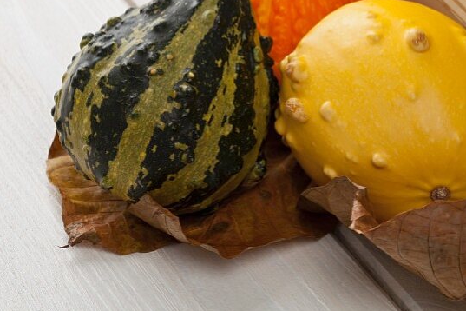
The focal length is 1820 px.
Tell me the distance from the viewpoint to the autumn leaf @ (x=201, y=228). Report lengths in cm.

58.4

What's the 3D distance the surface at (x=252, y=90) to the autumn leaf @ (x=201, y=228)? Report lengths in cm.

4.9

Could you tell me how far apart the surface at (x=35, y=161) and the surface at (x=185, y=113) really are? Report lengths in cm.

7.9

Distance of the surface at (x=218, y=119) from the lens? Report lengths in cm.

56.6

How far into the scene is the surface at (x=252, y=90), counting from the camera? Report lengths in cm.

57.4

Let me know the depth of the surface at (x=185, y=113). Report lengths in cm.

56.0

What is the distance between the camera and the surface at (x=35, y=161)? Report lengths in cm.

61.5

